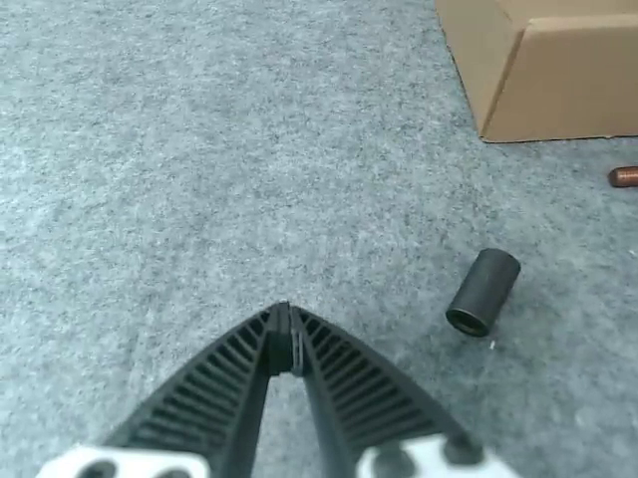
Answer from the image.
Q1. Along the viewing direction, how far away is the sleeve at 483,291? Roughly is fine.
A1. 0.18 meters

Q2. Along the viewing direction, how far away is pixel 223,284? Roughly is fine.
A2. 0.20 meters

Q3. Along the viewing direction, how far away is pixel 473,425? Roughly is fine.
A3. 0.17 meters

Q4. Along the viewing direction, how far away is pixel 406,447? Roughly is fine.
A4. 0.08 meters

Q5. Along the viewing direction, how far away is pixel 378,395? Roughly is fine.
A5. 0.09 meters

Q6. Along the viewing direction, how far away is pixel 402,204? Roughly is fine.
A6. 0.22 meters

